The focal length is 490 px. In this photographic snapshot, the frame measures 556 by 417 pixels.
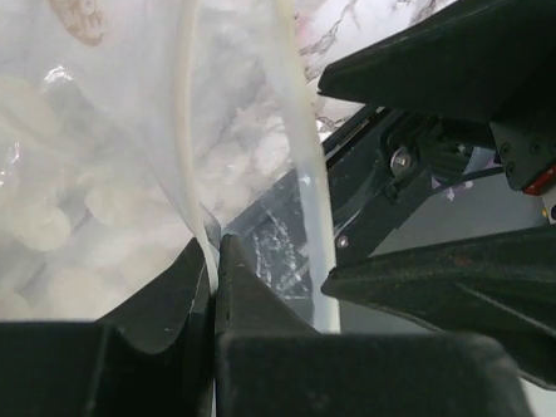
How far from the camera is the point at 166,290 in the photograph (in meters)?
0.095

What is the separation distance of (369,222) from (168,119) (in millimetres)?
253

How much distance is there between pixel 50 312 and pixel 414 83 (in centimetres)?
25.0

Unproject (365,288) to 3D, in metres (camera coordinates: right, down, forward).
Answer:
(0.024, 0.022, 0.143)

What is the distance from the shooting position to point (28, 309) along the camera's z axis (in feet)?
0.949

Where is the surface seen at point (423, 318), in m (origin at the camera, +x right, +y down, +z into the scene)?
(0.044, 0.033, 0.155)

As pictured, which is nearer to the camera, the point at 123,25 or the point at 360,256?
the point at 123,25

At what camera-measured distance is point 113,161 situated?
295 millimetres

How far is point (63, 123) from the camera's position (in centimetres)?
26.7

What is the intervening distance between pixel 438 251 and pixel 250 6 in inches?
9.77

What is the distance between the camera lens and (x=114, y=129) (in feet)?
0.946

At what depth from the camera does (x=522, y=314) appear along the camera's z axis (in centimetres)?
13.9

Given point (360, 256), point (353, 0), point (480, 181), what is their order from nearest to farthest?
1. point (353, 0)
2. point (360, 256)
3. point (480, 181)

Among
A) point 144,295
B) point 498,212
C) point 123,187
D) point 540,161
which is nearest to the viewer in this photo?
point 144,295

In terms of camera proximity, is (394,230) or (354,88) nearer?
(354,88)

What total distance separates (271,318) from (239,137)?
0.281m

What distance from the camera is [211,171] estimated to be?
1.142ft

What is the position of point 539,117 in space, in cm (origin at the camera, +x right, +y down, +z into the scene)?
(9.8, -3.5, 19.1)

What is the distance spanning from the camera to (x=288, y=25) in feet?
1.149

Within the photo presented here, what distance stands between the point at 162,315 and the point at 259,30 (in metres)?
0.289

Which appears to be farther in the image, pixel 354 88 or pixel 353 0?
pixel 353 0

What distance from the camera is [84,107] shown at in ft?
0.892

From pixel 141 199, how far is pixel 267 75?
0.127 meters
